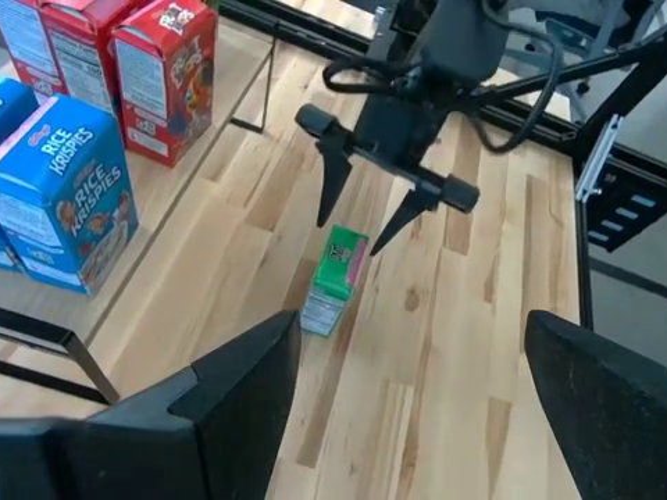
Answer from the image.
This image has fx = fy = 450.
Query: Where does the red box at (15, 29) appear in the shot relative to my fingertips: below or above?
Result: Above
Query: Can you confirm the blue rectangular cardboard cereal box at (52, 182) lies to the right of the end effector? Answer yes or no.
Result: No
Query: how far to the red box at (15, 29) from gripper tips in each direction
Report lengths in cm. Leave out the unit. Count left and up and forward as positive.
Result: [27.5, 9.8, 26.3]
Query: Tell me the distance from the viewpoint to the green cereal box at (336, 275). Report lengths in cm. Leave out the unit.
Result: 43.1
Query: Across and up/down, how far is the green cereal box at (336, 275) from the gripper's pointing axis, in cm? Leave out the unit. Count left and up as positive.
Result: [5.1, -11.1]
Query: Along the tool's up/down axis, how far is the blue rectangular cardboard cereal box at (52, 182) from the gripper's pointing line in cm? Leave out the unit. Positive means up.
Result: 1.0
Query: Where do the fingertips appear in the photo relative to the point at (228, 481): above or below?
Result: Above
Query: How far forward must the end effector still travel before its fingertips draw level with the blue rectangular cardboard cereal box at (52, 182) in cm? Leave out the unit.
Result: 14.1
